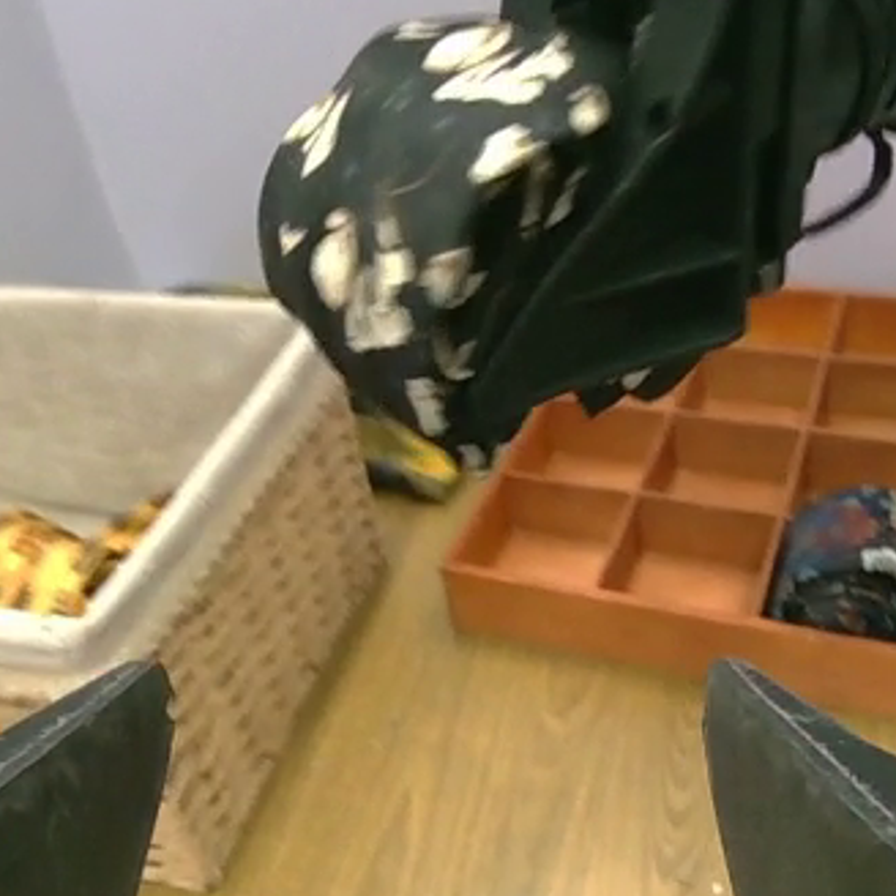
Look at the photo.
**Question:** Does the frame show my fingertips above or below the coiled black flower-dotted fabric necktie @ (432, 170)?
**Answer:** below

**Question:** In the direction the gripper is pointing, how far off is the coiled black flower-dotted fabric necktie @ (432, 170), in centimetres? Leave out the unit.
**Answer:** 11.7

